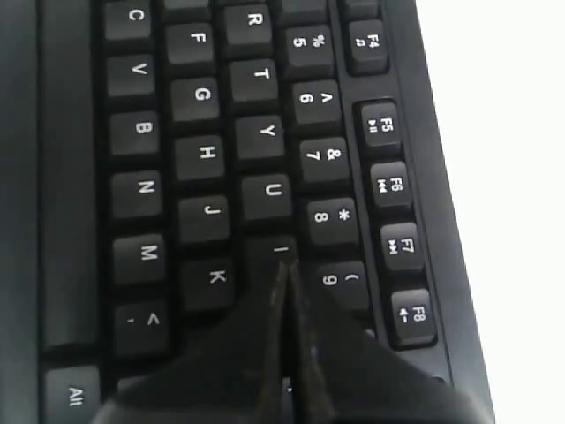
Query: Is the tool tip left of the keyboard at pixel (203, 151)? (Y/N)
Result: N
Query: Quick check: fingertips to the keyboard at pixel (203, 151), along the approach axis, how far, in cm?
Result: 2.9
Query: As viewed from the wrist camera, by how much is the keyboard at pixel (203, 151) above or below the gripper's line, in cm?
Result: 3.9 up
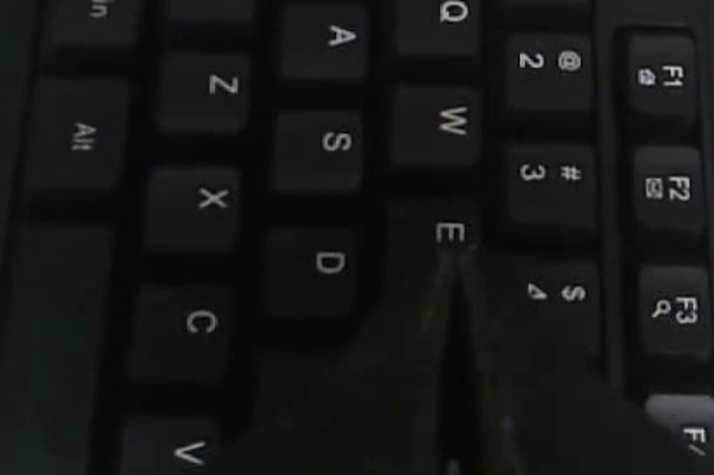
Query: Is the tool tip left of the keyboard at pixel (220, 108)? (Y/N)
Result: N
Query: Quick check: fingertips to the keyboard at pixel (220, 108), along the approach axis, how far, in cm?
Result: 3.3
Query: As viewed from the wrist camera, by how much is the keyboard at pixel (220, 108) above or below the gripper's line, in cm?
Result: 2.5 up
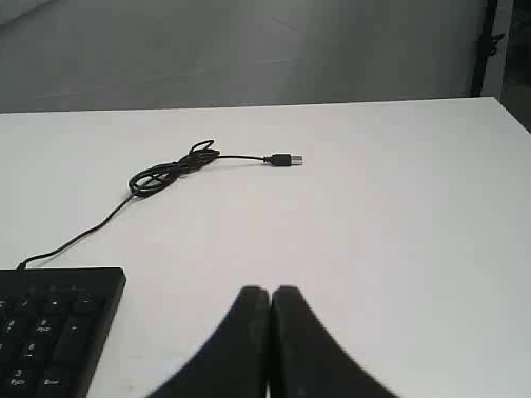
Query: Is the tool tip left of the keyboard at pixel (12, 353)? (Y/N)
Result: N
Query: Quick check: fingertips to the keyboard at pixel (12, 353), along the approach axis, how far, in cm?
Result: 14.5
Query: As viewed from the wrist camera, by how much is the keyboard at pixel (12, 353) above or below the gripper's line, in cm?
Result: 10.5 down
